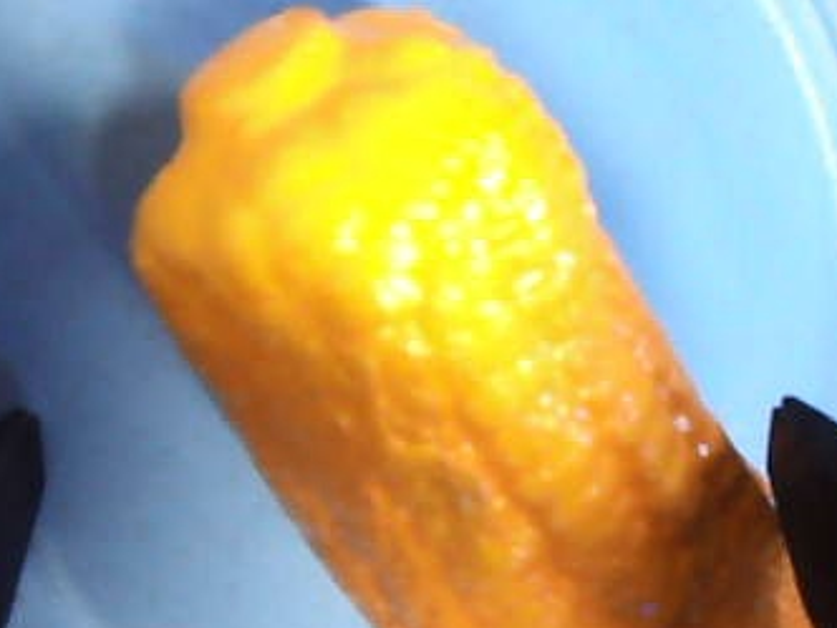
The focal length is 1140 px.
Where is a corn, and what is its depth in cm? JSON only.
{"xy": [442, 361], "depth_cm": 10.8}
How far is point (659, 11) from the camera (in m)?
0.192
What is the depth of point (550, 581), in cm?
11.3
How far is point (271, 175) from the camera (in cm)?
10.9
